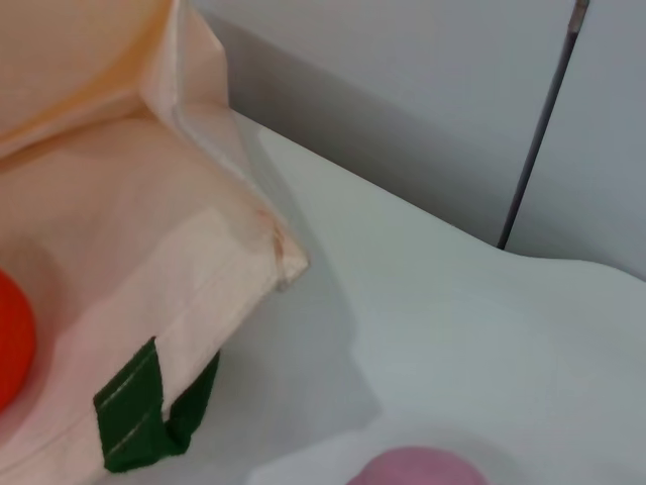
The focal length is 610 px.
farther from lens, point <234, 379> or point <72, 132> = point <72, 132>
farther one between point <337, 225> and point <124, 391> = point <337, 225>
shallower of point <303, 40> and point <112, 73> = point <112, 73>
